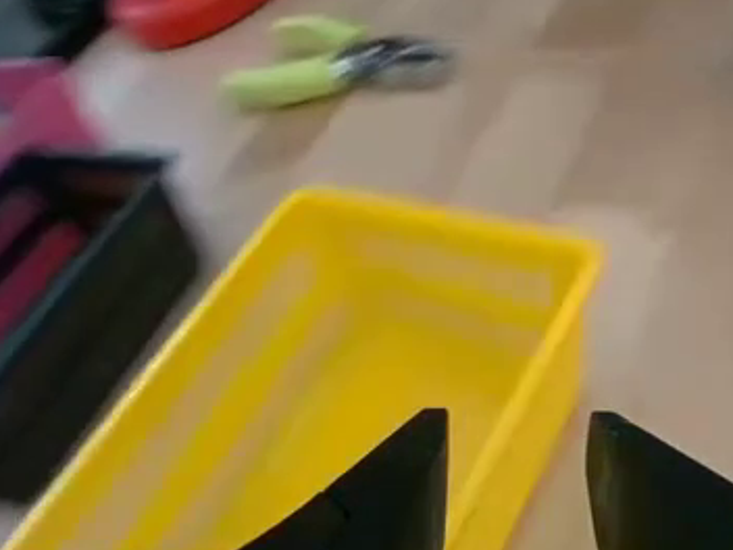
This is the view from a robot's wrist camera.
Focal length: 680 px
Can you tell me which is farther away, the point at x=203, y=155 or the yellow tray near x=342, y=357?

point at x=203, y=155

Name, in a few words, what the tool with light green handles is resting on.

A light wooden surface

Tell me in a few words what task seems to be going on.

Possibly sorting or tidying tabletop items

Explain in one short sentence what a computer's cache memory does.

Cache memory stores frequently used data so the processor can get to it quickly.

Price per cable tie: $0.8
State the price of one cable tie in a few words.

$0.8 per cable tie

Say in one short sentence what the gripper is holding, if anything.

The gripper doesn't appear to be holding anything.

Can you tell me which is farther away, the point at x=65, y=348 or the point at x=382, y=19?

point at x=382, y=19

